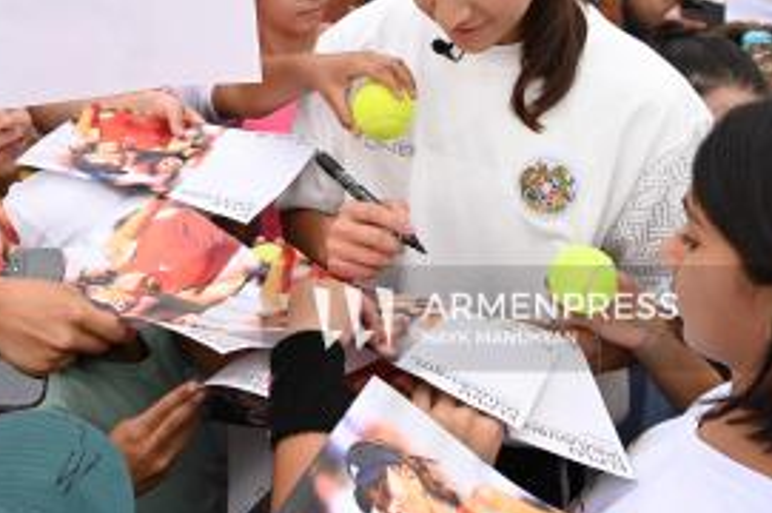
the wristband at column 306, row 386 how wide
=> Approximately 80 mm
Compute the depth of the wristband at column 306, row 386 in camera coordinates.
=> Approximately 988 mm
